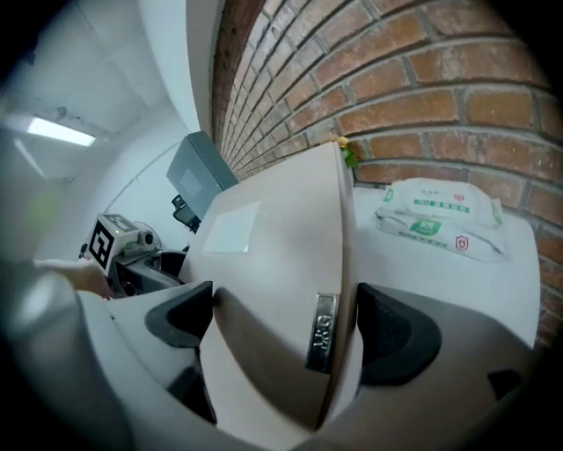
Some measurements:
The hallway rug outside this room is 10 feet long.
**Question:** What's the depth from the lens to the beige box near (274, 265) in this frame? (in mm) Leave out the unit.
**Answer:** 92

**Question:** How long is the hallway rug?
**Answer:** The hallway rug is 10 feet long.

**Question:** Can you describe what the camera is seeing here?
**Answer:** A wide, distorted view shows a pale box between two dark gripper fingers, with a white surface and a brick wall beside it. White and green plastic packages lie to the right, while a grey box-like object and a device with a black-and-white square marker are on the left. A bright ceiling light shines at the upper left.

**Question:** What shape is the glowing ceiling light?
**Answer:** It is a long, thin rectangle.

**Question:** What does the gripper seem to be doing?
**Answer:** It seems to be grasping or handling the pale box between its dark fingers.

